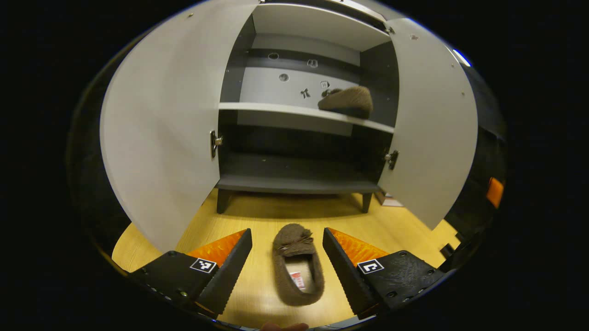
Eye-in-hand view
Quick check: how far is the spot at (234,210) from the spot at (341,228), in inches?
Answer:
12.1
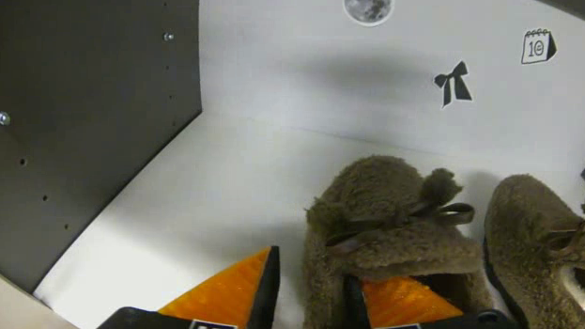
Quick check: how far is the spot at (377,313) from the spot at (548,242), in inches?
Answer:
4.1
